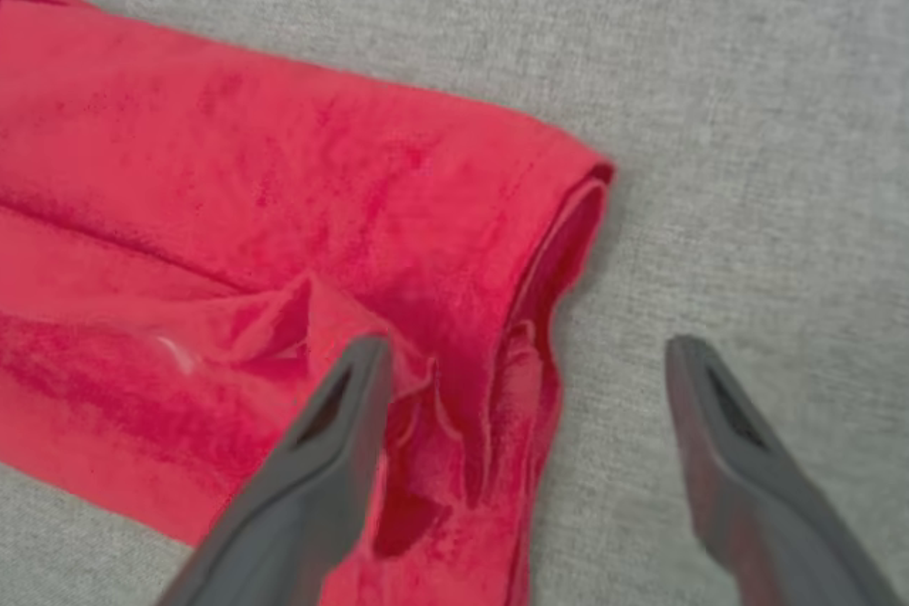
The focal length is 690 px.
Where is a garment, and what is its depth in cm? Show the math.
Location: (83, 226)
Opposite edges: (9, 465), (135, 20)
Size in pixels = √((135 - 9)² + (465 - 20)²) = 462 px
Physical size ≈ 12.5 cm
Depth = focal length × physical size / size in pixels = 690 × 12.5 / 462 = 18.7 cm
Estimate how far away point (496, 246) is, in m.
0.143
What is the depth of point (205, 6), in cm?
18.3
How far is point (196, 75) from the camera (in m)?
0.173
